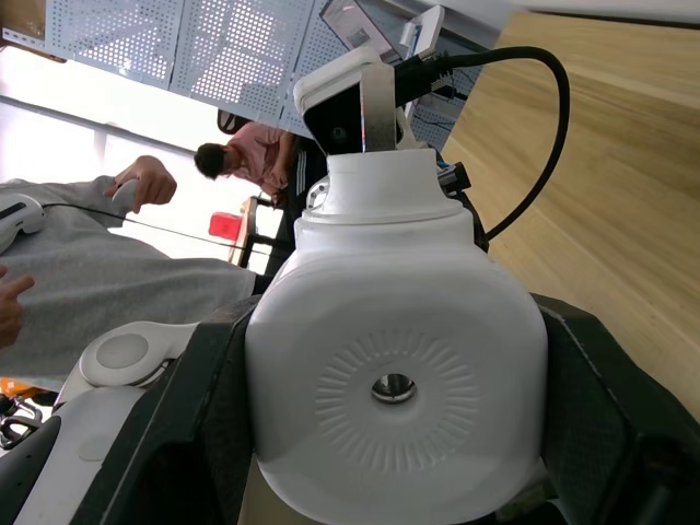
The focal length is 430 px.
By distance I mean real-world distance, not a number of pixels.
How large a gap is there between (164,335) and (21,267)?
564 millimetres

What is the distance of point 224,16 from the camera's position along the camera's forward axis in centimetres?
137.3

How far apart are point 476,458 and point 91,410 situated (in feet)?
0.926

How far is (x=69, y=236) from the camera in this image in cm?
80.8

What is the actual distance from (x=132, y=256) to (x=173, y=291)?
0.104 m

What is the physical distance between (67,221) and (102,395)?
675 millimetres

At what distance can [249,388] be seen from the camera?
0.079 m

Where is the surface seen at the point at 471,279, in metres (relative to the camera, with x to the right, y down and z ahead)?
(0.021, 0.003, 0.073)

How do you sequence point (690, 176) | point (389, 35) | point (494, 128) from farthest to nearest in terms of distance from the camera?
point (389, 35) → point (494, 128) → point (690, 176)

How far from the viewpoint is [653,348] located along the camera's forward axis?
0.329 metres

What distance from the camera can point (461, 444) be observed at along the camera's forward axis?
0.264ft

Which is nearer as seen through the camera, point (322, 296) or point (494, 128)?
point (322, 296)

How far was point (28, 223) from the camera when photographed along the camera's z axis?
773mm

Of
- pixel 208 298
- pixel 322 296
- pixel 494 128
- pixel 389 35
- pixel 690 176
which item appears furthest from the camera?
pixel 389 35

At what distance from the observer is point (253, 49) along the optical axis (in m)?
1.438

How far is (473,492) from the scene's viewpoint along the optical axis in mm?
82

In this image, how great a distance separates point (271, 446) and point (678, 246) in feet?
1.205

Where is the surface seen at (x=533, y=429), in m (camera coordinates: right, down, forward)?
(0.034, 0.031, 0.079)

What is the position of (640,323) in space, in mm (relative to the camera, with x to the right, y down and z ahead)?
(234, 48, 342)

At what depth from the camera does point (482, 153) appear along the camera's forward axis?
609mm

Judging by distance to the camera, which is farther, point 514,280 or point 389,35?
point 389,35

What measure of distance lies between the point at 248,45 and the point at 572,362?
1601 millimetres
